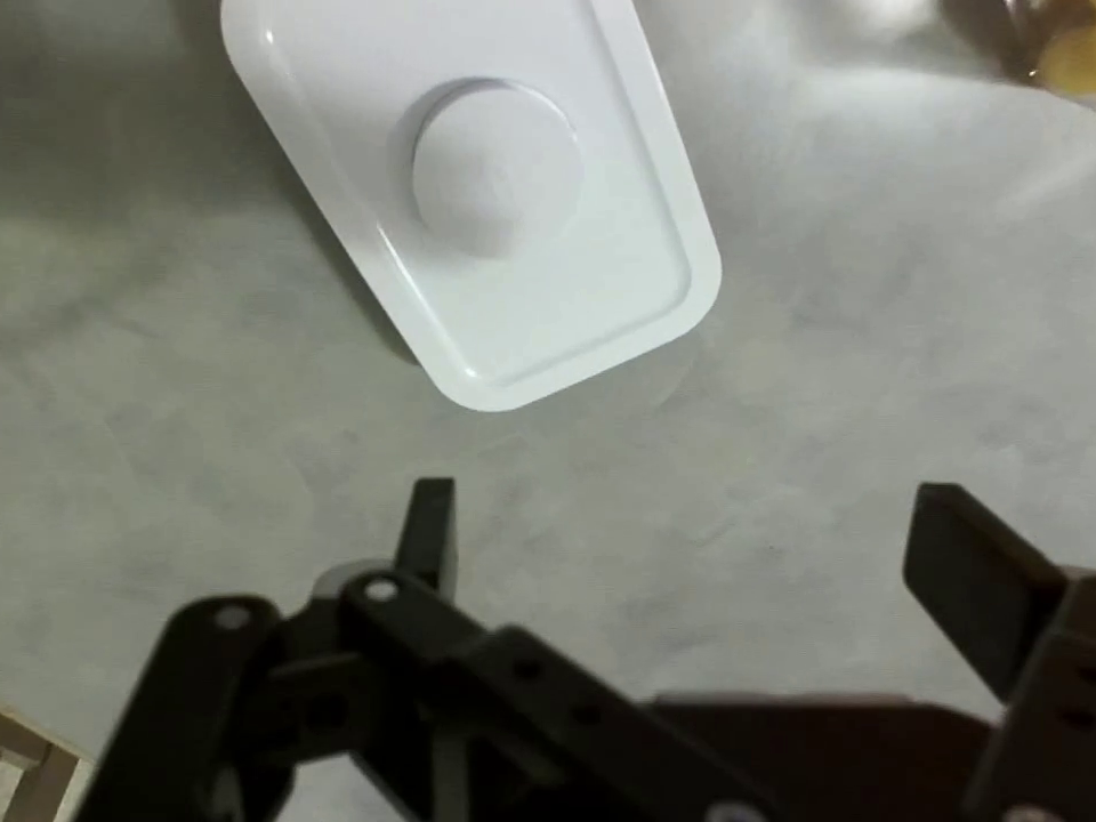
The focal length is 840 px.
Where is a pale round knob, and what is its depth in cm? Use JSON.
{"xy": [499, 158], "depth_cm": 24.3}
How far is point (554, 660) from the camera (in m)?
0.094
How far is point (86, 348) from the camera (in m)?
0.308
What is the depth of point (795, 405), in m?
0.350
